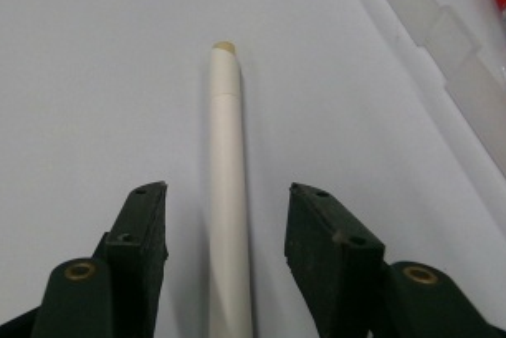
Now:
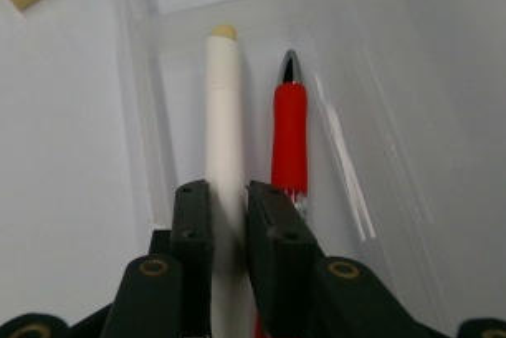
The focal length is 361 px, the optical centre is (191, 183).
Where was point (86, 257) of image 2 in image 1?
[353, 66]
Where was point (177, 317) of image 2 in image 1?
on the gripper
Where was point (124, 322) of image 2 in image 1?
on the gripper
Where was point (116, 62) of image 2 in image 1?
out of view
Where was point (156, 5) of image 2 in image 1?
out of view
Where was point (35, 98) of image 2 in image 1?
out of view
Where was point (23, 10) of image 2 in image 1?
out of view
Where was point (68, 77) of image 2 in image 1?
out of view
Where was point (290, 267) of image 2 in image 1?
on the gripper
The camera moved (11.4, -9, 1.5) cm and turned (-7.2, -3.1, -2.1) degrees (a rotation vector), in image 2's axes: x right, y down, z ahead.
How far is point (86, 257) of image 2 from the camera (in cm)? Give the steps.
In image 1: (353, 66)
Lens distortion: small
Without the rotation = (353, 66) rotated by (7.2, 3.1, 2.1) degrees = (392, 16)
Parallax in x = 392 − 86 = 306 px
Pixels from centre = 392 − 191 = 201 px
Depth = (focal length × move right − pixels from centre × move ahead) / parallax = (361 × 11.4 − 201 × 1.5) / 306 = (4115.4 − 301.5) / 306 = 3813.9 / 306 = 12.5 cm
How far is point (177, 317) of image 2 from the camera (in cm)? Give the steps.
In image 1: it moves with the camera, so can't triangulate
Depth ≈ 5.4 cm
